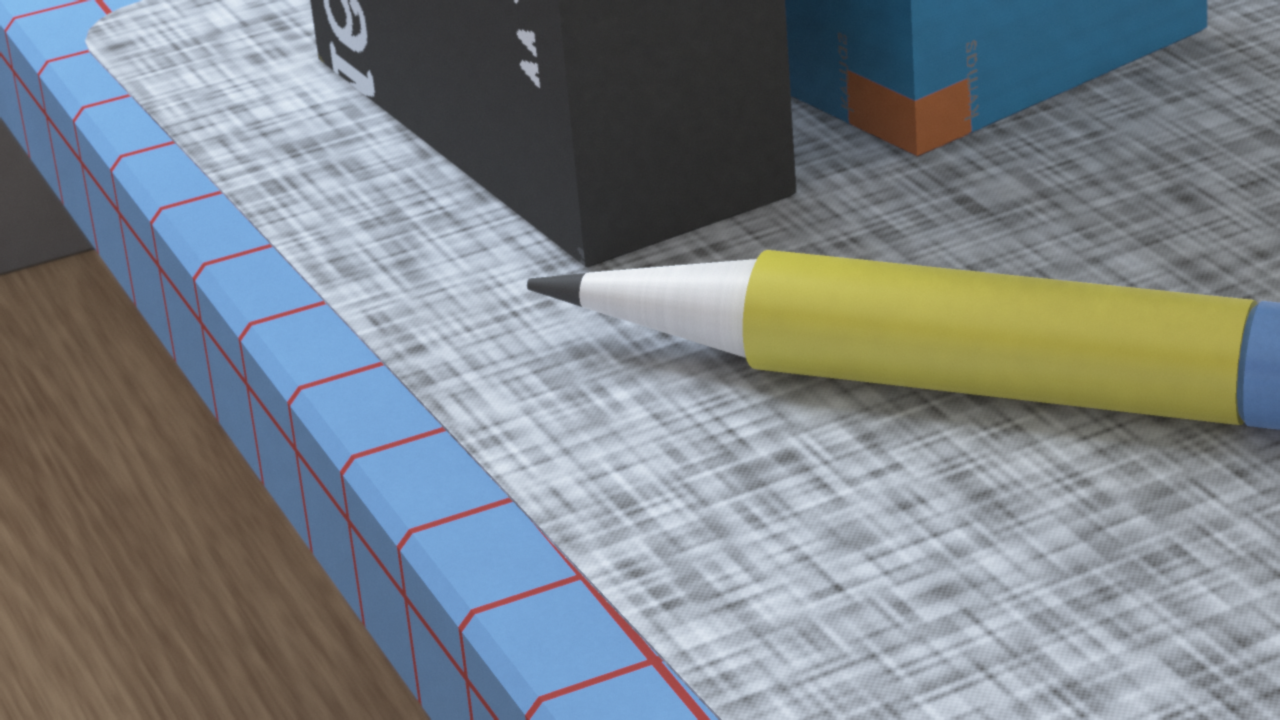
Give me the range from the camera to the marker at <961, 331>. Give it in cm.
around 44.2cm
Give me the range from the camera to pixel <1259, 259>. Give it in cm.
around 47.8cm
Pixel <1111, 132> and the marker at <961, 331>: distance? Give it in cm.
around 8.6cm
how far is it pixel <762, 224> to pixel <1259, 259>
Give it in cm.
around 7.5cm
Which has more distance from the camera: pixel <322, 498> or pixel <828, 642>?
pixel <322, 498>
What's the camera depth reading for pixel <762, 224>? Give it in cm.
around 49.9cm
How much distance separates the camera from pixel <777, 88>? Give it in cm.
around 49.5cm
